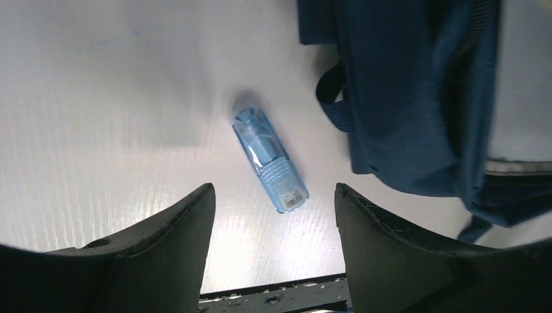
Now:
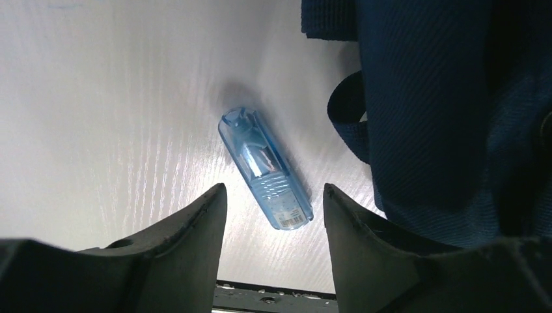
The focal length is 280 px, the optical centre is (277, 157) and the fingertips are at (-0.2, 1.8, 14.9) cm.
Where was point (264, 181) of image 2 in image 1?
[270, 167]
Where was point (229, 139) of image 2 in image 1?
[242, 135]
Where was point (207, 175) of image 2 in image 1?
[221, 168]
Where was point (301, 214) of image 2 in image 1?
[300, 192]
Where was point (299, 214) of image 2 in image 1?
[299, 193]
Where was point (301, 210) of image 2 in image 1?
[300, 188]
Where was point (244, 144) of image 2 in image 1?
[255, 137]
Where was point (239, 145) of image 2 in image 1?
[251, 138]
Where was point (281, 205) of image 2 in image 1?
[285, 187]
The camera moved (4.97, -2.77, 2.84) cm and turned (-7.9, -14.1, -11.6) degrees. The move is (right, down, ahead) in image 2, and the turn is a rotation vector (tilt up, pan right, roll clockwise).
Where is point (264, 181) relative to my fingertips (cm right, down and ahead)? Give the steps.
Match in image 1: (270, 167)
Lens distortion: small
Corrected for the turn = (270, 167) rotated by (7.9, 14.1, 11.6) degrees = (342, 134)
Disparity in x = 342 - 264 = 78 px
Pixels from centre = 342 - 277 = 65 px
Depth = (focal length * move right - pixels from centre * move ahead) / disparity = (280 * 4.97 - 65 * 2.84) / 78 = (1391.6 - 184.6) / 78 = 1207 / 78 = 15.5 cm
Right of the camera = (x - centre x) * depth / focal length = (264 - 277) * 15.5 / 280 = -0.7 cm
Down from the camera = (y - centre y) * depth / focal length = (181 - 157) * 15.5 / 280 = 1.3 cm
Offset = (right, down, depth) - fingertips = (-0.7, 1.3, 15.5) - (-0.2, 1.8, 14.9) = (-0.5, -0.5, 0.6) cm
Would closing now pinch that exact spot? maybe
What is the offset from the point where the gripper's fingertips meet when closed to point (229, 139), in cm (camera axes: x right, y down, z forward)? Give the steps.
Match in image 1: (242, 135)
Lens distortion: small
Corrected for the turn = (242, 135) rotated by (7.9, 14.1, 11.6) degrees = (320, 96)
Disparity in x = 320 - 229 = 91 px
Pixels from centre = 320 - 277 = 43 px
Depth = (focal length * move right - pixels from centre * move ahead) / disparity = (280 * 4.97 - 43 * 2.84) / 91 = (1391.6 - 122.12) / 91 = 1269.48 / 91 = 14.0 cm
Right of the camera = (x - centre x) * depth / focal length = (229 - 277) * 14.0 / 280 = -2.4 cm
Down from the camera = (y - centre y) * depth / focal length = (139 - 157) * 14.0 / 280 = -0.9 cm
Offset = (right, down, depth) - fingertips = (-2.4, -0.9, 14.0) - (-0.2, 1.8, 14.9) = (-2.2, -2.7, -0.9) cm
Would closing now pinch that exact spot? no
